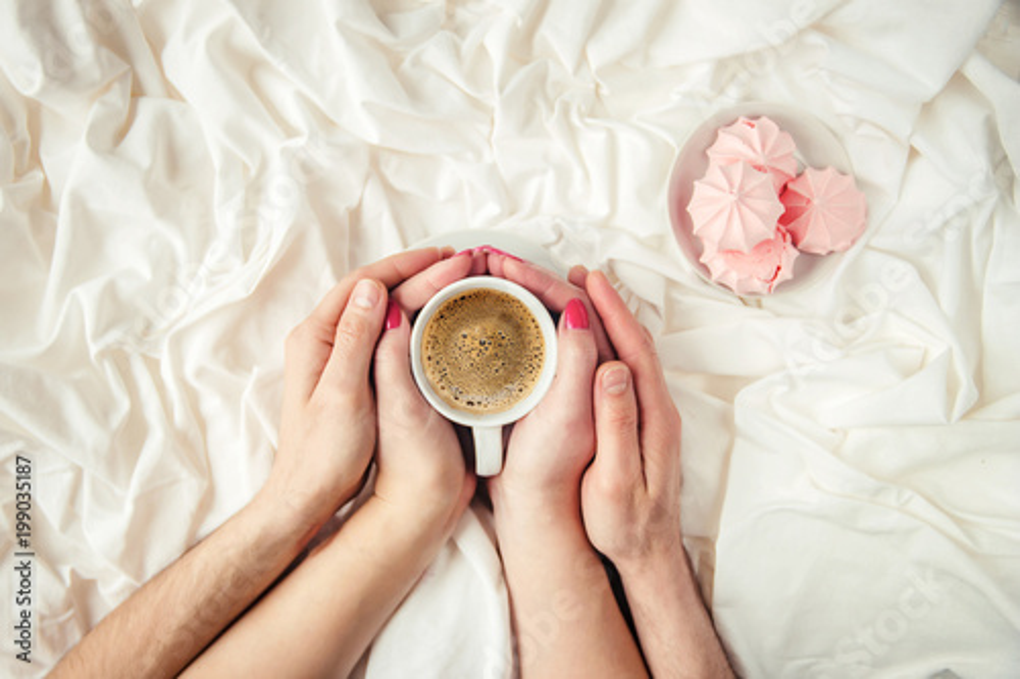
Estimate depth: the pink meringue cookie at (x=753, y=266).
Approximately 46.8 centimetres
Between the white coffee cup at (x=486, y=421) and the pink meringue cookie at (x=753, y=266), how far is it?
Approximately 17.8 centimetres
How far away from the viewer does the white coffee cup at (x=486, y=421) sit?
Approximately 43.1 centimetres
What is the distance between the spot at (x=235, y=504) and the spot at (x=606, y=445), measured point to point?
Approximately 22.2 centimetres
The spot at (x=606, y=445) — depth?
Approximately 45.9 centimetres
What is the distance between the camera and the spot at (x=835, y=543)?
Approximately 46.9 centimetres
